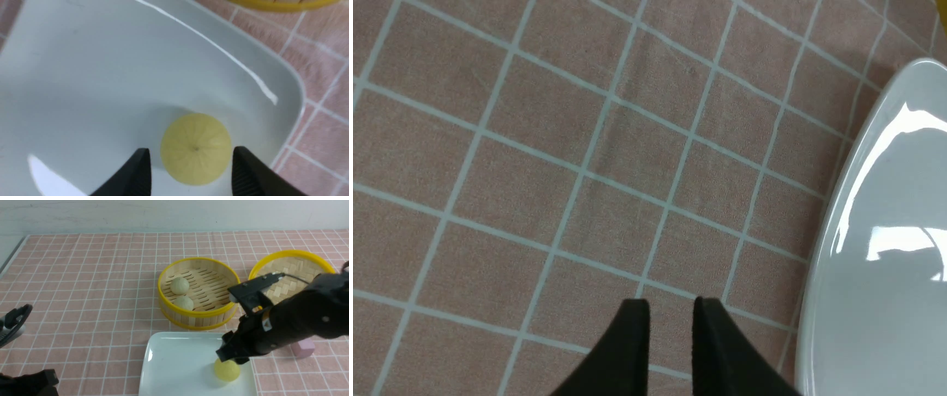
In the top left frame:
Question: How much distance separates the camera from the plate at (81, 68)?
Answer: about 235 mm

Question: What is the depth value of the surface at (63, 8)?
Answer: about 232 mm

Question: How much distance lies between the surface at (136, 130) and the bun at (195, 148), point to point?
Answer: about 69 mm

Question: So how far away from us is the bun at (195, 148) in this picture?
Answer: about 187 mm

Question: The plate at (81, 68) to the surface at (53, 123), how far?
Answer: about 61 mm

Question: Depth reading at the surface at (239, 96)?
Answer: about 215 mm

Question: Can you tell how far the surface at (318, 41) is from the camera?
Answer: about 208 mm

